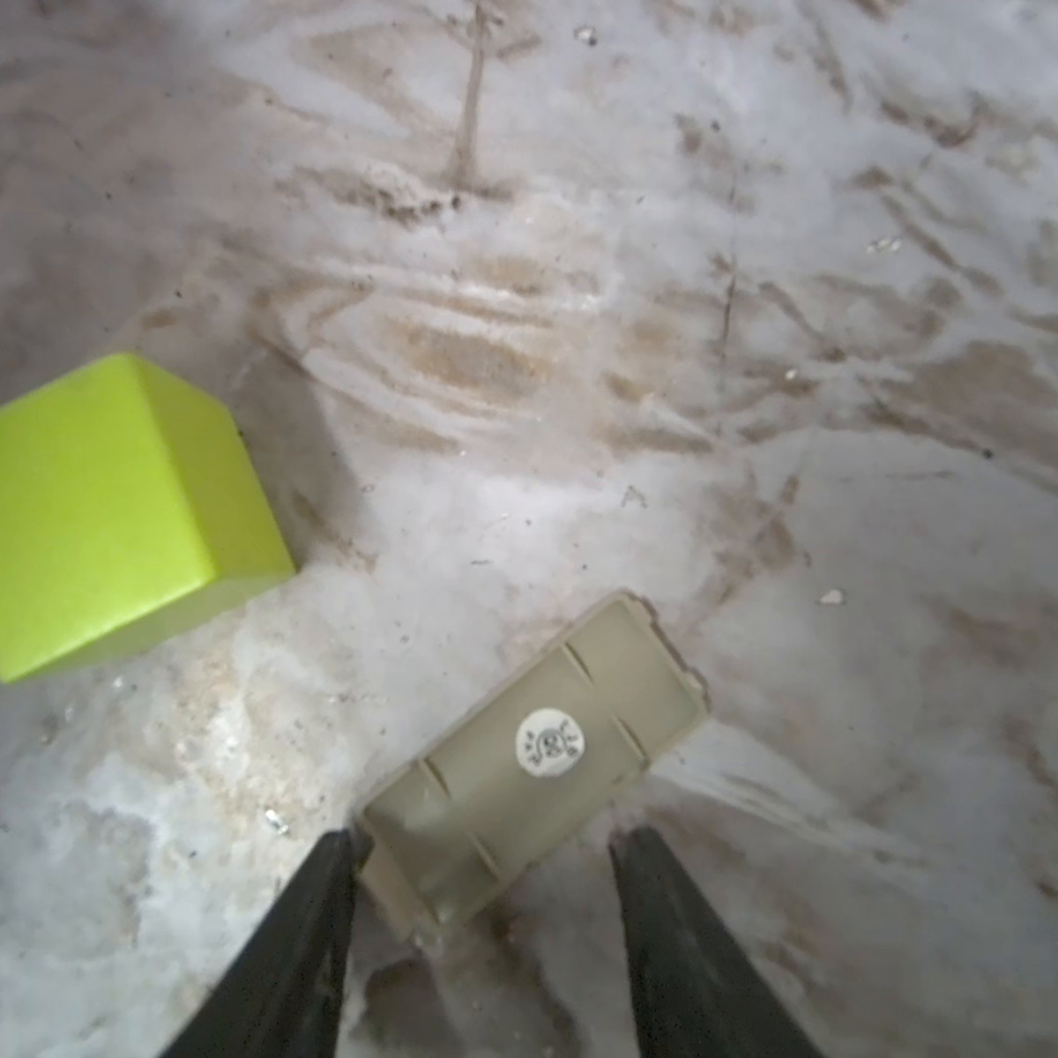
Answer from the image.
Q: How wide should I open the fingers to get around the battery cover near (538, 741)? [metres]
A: About 0.025 metres across.
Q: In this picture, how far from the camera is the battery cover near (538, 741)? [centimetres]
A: The camera is 10.0 centimetres from the battery cover near (538, 741).
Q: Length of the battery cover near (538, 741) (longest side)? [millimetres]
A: Estimated 62 millimetres.
